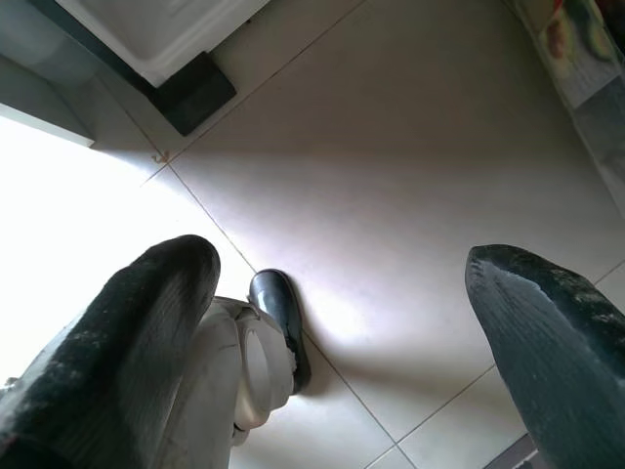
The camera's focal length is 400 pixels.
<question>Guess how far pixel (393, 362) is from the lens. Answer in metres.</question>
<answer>Its depth is about 0.636 m.</answer>
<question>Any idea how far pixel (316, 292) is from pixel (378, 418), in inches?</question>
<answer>It's about 8.9 in.</answer>
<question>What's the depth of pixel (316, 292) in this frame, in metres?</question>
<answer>0.643 m or so.</answer>
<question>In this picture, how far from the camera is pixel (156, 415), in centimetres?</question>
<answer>Approximately 6.9 cm.</answer>
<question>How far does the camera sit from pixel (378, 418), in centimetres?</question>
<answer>Around 63.6 cm.</answer>
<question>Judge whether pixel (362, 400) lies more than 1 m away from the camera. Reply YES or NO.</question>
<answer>NO</answer>
